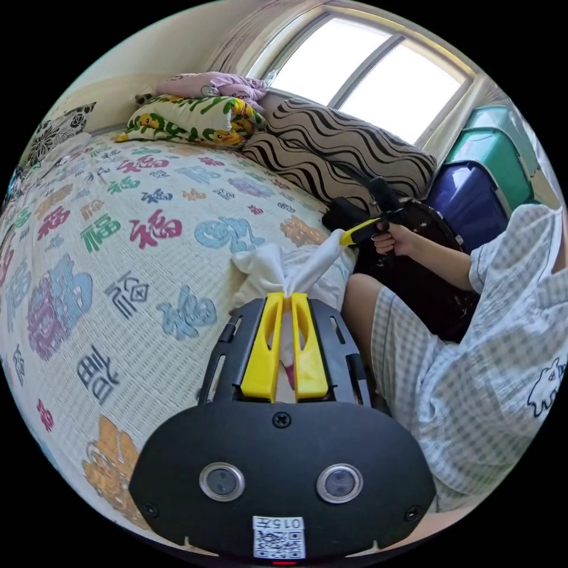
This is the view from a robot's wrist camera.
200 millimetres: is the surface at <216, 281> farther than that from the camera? yes
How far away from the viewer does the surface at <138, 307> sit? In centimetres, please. 16.7 centimetres
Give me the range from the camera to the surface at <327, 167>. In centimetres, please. 68.2 centimetres
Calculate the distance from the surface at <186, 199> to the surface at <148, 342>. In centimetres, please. 33.0 centimetres
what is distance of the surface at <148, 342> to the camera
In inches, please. 6.1 inches
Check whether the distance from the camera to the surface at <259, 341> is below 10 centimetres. yes
